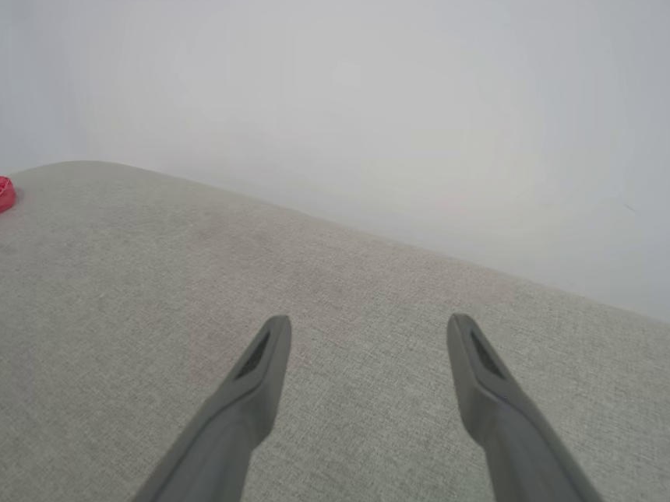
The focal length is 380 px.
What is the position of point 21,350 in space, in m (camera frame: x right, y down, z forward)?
(-0.191, 0.061, 0.239)

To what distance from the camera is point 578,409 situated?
0.650 ft

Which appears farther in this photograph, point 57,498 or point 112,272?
point 112,272

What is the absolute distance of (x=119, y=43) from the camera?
0.611m

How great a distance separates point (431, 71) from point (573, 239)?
23.0cm

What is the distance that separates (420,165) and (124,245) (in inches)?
12.30

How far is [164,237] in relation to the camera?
0.342 m

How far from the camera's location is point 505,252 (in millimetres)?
437

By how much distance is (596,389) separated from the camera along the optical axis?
209 millimetres

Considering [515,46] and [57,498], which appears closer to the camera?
[57,498]

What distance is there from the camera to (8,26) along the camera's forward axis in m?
0.736

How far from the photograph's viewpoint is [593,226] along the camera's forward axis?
0.376 metres

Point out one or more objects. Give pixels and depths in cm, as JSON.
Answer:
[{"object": "pale wall", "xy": [407, 97], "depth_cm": 41.5}]

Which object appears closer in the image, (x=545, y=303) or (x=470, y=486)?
(x=470, y=486)

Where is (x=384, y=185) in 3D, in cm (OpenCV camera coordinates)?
(6.2, -8.1, 48.1)

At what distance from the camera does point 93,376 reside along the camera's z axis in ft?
0.725

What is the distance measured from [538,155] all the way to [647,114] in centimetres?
9.3

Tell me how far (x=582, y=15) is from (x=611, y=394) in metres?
0.300
